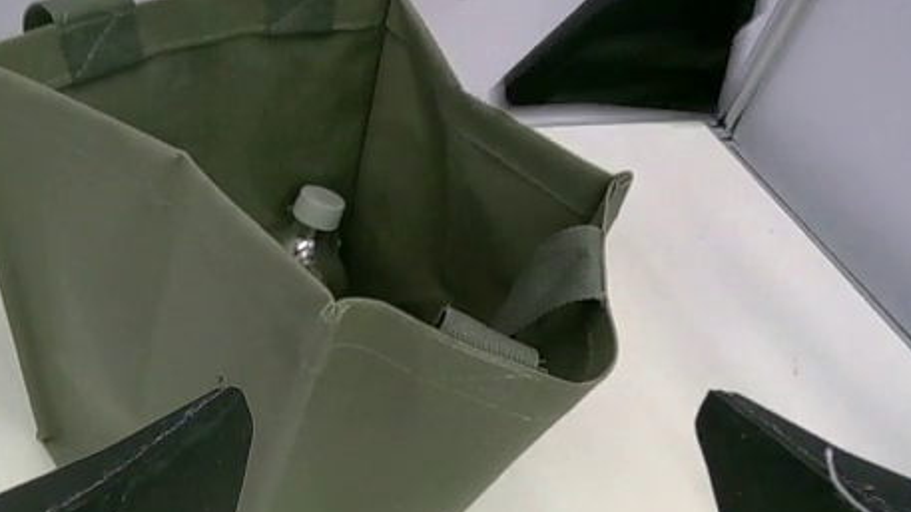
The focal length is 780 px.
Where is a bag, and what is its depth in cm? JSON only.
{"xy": [248, 321], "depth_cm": 29.2}
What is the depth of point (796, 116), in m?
1.046
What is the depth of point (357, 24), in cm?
44.3
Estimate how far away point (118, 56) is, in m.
0.357
